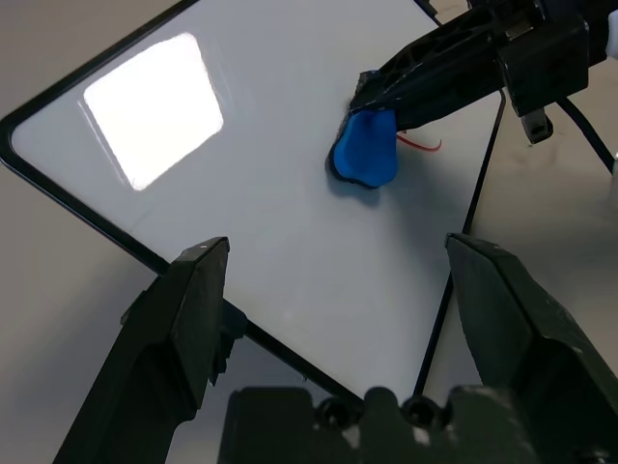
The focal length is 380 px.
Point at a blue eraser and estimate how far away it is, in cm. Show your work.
Position in the image: (365, 149)
Edges: (365, 111), (365, 185)
Size in the image = 185 - 111 = 74 px
True size ≈ 4.1 cm
Depth = focal length · true size / size in the image = 380 · 4.1 / 74 = 21.1 cm
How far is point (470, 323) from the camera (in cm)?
10.3
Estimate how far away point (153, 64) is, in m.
0.177
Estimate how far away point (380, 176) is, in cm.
21.2
